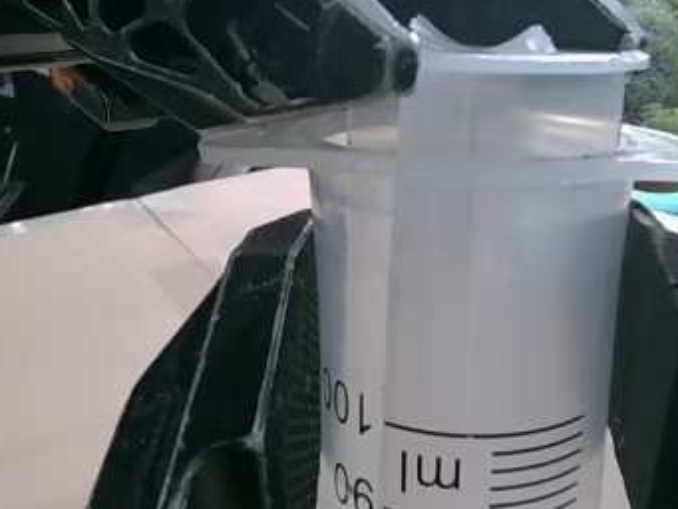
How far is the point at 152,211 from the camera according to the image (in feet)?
2.006

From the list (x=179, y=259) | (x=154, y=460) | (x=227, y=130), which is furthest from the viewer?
(x=179, y=259)

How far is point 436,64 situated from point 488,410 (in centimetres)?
3.6

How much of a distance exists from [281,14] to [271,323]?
30 millimetres

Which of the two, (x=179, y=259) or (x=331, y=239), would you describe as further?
(x=179, y=259)

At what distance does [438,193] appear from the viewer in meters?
0.075

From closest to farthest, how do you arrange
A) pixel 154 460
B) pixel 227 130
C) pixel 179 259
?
pixel 154 460
pixel 227 130
pixel 179 259

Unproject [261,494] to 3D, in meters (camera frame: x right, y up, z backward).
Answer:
(-0.006, -0.019, -0.063)

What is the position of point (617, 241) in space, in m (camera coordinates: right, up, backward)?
(0.029, 0.001, -0.082)

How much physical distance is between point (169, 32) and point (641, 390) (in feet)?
0.203

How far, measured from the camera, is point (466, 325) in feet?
0.260

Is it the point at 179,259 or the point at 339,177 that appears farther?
the point at 179,259

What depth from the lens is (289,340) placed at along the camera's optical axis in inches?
3.01

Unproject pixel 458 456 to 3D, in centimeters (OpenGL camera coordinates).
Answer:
(1.3, -2.1, -8.4)

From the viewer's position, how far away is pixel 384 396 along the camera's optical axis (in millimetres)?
84

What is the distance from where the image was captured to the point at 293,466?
0.242 ft

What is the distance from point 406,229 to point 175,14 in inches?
1.31

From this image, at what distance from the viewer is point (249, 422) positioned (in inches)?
2.47

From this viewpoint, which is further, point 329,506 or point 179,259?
point 179,259

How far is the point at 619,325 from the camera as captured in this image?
8.4 cm

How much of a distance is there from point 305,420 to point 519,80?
40 mm

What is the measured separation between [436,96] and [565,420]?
0.125ft

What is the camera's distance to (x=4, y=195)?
2.790 ft
